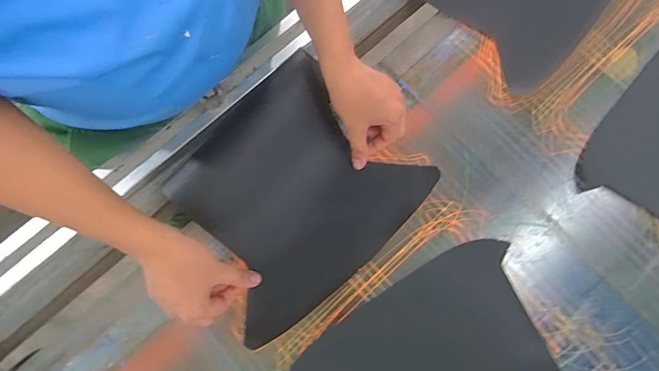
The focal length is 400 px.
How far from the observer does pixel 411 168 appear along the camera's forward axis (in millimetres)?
514

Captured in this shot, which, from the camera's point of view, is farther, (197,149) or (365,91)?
(197,149)

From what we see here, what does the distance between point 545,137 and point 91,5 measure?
507mm

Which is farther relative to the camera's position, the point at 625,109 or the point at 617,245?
the point at 625,109

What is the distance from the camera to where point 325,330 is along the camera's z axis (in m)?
0.479

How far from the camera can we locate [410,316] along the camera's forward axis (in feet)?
1.626

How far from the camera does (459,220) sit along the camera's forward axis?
0.496m

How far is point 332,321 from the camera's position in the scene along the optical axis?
1.577 ft

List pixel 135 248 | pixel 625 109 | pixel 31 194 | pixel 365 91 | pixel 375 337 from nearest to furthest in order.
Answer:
pixel 31 194 < pixel 135 248 < pixel 365 91 < pixel 375 337 < pixel 625 109

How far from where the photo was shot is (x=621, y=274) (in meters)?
0.474

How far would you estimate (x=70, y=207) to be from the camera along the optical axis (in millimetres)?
361

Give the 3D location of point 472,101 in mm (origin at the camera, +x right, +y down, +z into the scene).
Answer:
(192, -112, 534)

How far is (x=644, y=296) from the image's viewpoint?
0.466 m

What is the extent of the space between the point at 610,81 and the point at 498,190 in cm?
22.0

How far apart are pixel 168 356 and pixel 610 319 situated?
0.523 meters

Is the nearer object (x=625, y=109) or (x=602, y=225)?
(x=602, y=225)

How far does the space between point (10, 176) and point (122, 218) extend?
9.3 centimetres

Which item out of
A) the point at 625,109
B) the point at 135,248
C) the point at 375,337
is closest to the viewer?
the point at 135,248

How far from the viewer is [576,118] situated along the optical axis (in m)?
0.519

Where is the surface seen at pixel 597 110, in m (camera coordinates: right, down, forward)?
(0.353, -0.099, 0.523)

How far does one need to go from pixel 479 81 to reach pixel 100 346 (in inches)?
23.19

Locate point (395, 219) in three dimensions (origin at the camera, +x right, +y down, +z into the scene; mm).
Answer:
(84, 43, 501)

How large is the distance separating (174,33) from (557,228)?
47.2cm
